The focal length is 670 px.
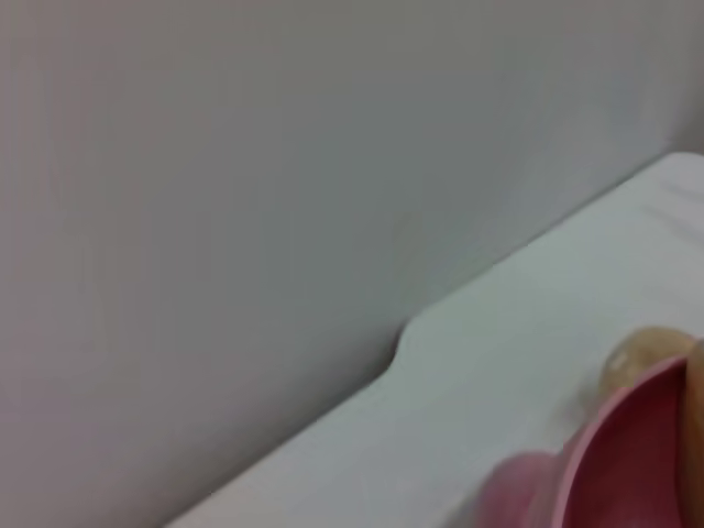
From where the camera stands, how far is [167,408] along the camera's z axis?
32.9cm

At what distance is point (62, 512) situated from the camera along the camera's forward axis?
310mm

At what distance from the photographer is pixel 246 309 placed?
33.8cm

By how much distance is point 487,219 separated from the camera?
466 millimetres

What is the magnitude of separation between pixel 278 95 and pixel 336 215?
8.1 centimetres

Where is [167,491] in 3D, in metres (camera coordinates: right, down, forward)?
(-0.092, 0.118, 0.353)

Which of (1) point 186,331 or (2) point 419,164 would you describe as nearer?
(1) point 186,331

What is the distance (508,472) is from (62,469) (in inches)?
7.79

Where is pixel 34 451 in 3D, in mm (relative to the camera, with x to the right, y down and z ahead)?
(-131, 78, 286)

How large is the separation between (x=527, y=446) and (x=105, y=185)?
247 mm

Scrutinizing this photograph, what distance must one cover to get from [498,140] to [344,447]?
217mm

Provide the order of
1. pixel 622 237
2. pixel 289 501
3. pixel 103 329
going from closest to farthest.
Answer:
pixel 103 329 → pixel 289 501 → pixel 622 237

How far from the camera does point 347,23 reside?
302mm

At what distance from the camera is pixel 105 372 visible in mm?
294

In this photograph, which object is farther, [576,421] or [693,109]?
[693,109]

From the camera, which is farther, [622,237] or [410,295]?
[622,237]

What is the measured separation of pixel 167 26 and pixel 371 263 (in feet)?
0.622

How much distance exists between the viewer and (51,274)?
0.256 metres

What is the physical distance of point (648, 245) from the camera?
0.507 meters

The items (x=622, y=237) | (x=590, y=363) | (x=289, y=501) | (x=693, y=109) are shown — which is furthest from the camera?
(x=693, y=109)

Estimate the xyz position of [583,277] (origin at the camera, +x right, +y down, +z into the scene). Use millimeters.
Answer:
(169, 8, 476)

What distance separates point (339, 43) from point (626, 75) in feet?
1.005

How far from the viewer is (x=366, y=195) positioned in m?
0.364
